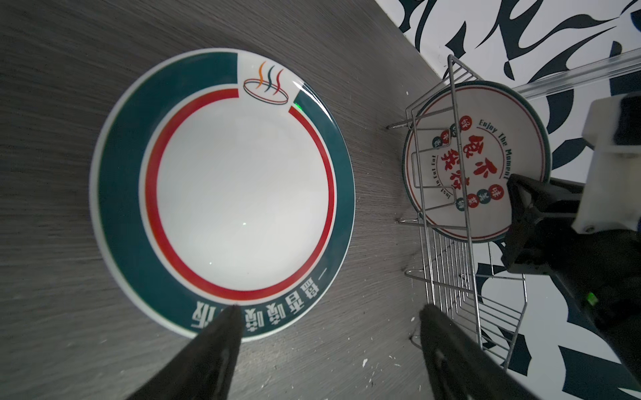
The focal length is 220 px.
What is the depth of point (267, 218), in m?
0.202
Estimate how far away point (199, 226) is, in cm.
16.3
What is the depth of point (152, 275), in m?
0.128
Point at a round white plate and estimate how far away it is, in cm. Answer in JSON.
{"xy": [221, 185], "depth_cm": 17.7}
